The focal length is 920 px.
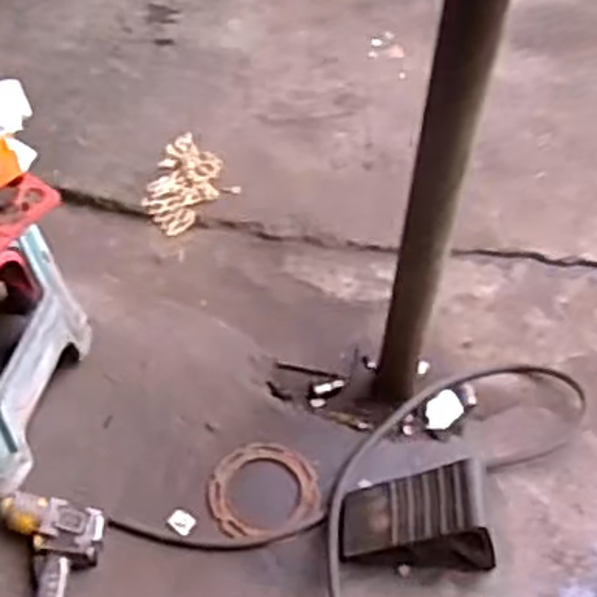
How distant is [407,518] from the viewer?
150.5 cm

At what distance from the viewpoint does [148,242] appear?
207.5cm

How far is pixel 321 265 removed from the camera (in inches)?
81.63

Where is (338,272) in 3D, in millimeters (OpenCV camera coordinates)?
(87, -59, 2061)

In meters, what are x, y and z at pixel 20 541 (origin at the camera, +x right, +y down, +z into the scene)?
(-0.479, 0.421, 1.552)

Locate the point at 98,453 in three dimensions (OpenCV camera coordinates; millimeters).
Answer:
(-367, 285, 1662)

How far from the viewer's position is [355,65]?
2.43m

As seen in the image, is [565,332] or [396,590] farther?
[565,332]

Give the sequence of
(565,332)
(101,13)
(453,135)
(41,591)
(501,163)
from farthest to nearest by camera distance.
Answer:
(101,13) > (501,163) > (565,332) > (41,591) > (453,135)

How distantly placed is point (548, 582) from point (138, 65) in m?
1.59

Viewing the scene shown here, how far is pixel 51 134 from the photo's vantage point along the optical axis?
2.27 m

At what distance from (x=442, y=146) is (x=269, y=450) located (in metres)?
0.69

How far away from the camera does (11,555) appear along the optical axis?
1.54 m

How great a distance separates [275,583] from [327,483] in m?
0.20

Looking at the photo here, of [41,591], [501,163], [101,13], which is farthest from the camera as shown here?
[101,13]

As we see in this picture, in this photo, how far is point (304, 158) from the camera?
7.285 feet

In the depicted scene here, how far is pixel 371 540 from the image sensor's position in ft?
5.00

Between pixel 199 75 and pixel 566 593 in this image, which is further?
pixel 199 75

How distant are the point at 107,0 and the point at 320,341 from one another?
1.22 metres

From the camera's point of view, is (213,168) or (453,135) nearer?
(453,135)

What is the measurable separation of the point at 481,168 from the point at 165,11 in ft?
3.19

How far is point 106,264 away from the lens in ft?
6.56

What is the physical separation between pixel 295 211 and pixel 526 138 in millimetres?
579
